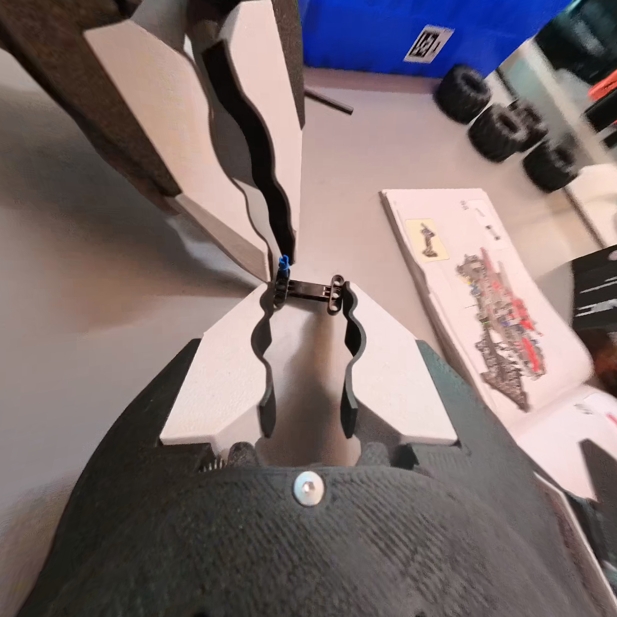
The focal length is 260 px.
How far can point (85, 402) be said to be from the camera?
113 millimetres

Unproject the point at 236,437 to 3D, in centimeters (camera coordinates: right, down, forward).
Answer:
(-1.9, 3.3, 6.7)

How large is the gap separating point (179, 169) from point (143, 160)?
0.035ft

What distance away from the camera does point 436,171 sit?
9.75 inches

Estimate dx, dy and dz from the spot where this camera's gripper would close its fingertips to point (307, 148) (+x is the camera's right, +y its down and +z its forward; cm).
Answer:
(-0.1, -11.2, 5.1)

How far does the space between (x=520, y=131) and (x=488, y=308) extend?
0.707 ft

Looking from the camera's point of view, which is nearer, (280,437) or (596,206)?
(280,437)

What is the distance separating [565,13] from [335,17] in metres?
2.000

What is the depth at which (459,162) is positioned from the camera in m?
0.265

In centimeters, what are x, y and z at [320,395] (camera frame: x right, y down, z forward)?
(0.7, 4.9, 14.7)

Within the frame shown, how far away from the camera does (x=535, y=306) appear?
221 mm

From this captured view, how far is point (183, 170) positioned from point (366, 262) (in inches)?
5.17

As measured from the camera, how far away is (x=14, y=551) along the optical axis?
0.094 m

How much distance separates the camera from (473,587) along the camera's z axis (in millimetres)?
39

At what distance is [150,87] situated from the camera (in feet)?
0.250

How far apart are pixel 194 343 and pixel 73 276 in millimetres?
89

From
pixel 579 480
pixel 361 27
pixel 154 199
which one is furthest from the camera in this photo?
pixel 361 27

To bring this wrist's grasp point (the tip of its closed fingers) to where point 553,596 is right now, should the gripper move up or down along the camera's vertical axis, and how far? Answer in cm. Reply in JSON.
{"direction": "down", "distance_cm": 5.8}

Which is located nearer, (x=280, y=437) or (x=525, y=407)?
(x=280, y=437)

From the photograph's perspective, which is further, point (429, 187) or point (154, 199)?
point (429, 187)

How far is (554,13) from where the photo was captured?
0.863 ft

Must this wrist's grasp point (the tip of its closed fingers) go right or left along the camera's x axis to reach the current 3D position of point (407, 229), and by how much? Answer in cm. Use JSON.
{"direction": "right", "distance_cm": 7.9}

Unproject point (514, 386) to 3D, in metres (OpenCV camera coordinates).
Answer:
(0.141, 0.053, 0.177)

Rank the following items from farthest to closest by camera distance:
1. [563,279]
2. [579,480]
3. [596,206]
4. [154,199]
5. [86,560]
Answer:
[596,206] → [563,279] → [579,480] → [154,199] → [86,560]

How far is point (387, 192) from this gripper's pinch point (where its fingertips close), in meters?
0.117

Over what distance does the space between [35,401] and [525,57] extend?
710mm

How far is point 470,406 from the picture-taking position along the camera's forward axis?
6.9 centimetres
